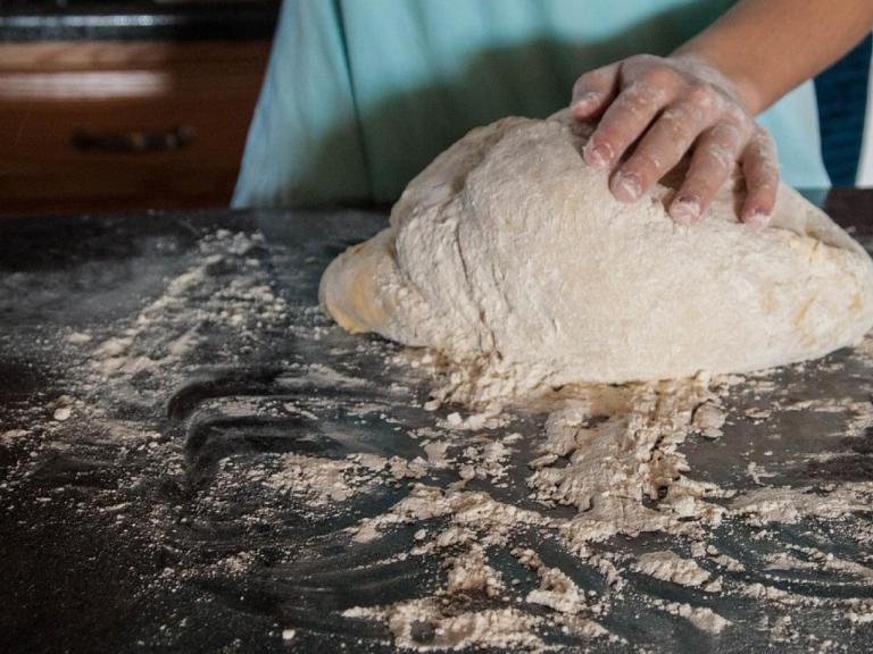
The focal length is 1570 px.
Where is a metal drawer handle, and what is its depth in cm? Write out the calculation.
Position in the image: (134, 141)
Endpoints: (74, 143), (193, 139)
Size in the image = sqrt((193 - 74)^2 + (143 - 139)^2) = 119 px
Actual size: about 11.1 cm
Distance from the camera = focal length * actual size / size in the image = 1570 * 11.1 / 119 = 146.4 cm
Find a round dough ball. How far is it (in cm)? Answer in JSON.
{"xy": [595, 273], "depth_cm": 82.9}
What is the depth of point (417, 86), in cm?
110.1
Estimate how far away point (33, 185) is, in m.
1.462
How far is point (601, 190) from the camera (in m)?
0.833
